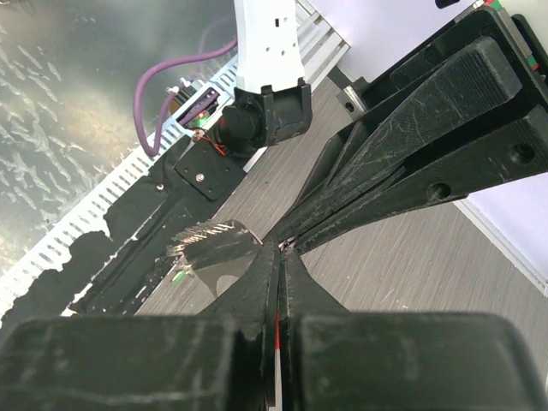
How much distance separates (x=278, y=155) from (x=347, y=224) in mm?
409

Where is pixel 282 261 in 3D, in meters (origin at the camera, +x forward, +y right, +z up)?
(0.125, 0.003, -0.019)

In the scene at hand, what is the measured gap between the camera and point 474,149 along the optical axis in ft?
0.44

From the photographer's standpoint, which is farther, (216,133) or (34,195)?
(216,133)

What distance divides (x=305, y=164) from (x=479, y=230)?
0.40 meters

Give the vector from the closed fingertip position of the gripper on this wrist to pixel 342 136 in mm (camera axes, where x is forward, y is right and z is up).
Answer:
(51, 35, 57)

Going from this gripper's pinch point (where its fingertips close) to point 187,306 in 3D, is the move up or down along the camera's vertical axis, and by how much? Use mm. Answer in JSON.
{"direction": "down", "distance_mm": 103}

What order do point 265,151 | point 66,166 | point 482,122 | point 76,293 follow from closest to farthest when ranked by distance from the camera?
point 482,122
point 76,293
point 66,166
point 265,151

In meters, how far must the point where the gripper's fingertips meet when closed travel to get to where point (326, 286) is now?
0.41

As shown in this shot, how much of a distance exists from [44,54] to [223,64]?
22.8 cm

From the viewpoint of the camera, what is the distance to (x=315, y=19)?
66.2cm

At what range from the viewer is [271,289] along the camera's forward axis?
0.10 m

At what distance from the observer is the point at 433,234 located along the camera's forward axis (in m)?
0.66

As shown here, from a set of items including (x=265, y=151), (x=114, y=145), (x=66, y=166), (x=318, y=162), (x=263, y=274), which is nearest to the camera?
(x=263, y=274)

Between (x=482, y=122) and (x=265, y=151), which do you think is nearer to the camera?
(x=482, y=122)

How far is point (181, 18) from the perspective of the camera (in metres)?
0.55

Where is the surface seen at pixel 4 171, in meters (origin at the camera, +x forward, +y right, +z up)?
(0.406, -0.290, 0.036)

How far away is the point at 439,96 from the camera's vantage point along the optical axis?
0.13m

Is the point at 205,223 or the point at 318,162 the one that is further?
the point at 205,223

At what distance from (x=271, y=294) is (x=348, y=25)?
0.67 metres

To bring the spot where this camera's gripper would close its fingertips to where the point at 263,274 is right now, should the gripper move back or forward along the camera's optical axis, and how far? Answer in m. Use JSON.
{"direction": "back", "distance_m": 0.040}

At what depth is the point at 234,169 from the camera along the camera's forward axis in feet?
1.70

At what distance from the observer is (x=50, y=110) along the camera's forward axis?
44.0 centimetres

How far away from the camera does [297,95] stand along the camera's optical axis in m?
0.42

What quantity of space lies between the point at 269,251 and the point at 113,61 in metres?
0.46

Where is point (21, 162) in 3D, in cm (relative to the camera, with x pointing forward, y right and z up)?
(41.5, -27.7, 4.8)
